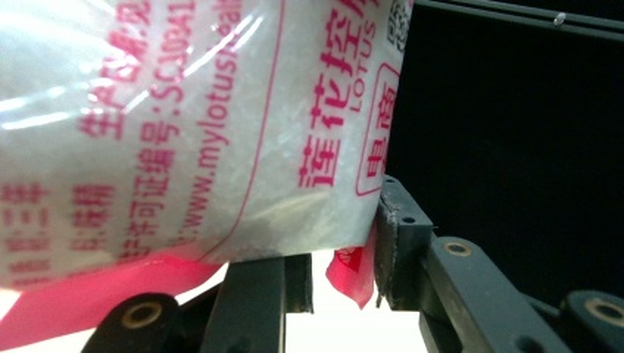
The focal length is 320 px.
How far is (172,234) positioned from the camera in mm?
58

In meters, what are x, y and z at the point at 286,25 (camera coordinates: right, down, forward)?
(-0.004, -0.024, 0.050)

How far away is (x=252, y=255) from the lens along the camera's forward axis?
0.07m

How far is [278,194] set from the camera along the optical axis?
0.204 feet

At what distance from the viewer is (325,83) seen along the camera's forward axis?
57 mm

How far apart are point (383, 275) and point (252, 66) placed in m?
0.06

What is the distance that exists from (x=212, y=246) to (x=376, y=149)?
40 mm

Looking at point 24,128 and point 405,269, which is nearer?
point 24,128

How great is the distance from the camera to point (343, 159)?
6.5 centimetres

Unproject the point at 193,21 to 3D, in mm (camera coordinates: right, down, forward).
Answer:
(-18, -23, 47)

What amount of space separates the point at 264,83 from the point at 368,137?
0.03 m

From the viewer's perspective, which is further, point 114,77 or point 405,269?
point 405,269

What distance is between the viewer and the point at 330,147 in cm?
6.3

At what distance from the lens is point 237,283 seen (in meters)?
0.06

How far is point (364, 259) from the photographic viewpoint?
86 mm

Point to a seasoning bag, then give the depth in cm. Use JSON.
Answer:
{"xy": [184, 133], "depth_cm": 5.0}
